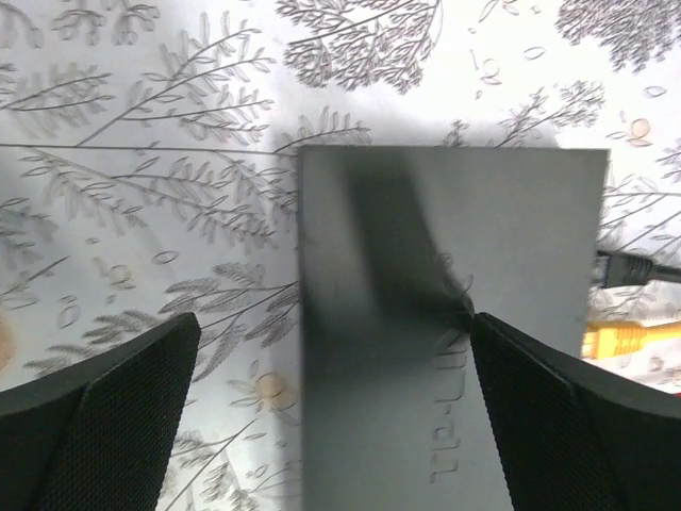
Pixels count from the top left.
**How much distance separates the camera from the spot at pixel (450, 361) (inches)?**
6.1in

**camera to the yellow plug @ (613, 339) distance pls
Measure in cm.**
17.1cm

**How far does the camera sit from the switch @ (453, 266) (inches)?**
5.9in

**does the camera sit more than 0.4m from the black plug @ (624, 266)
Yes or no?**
No

